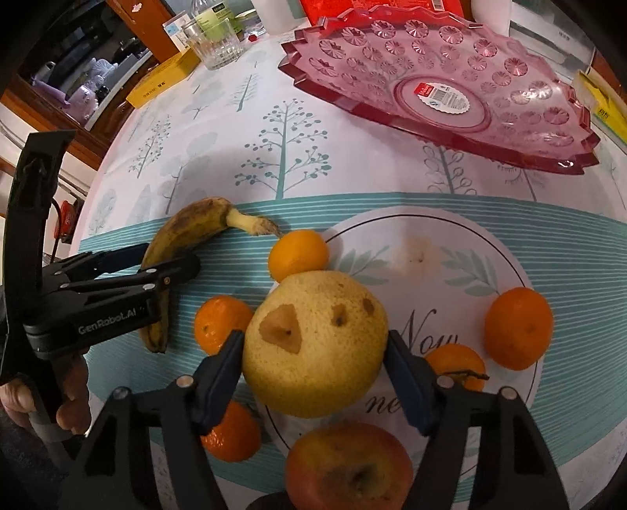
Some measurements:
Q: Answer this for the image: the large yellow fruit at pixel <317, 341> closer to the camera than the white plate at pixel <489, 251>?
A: Yes.
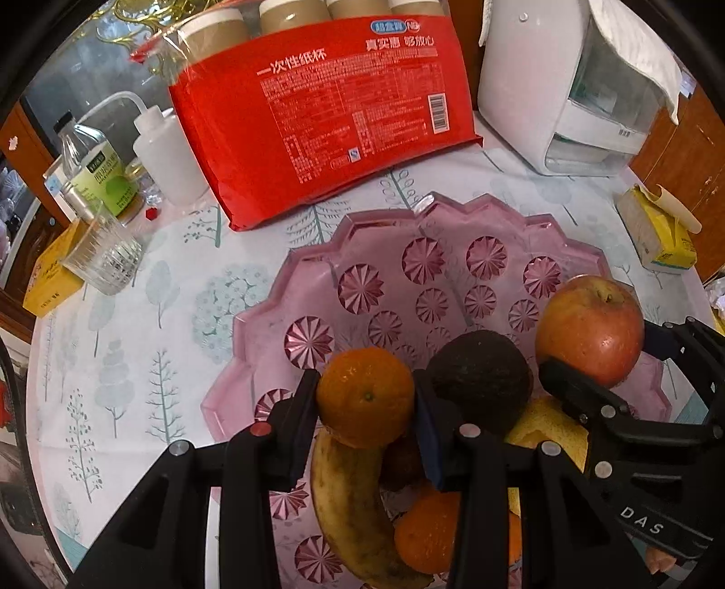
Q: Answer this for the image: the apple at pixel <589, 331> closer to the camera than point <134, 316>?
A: Yes.
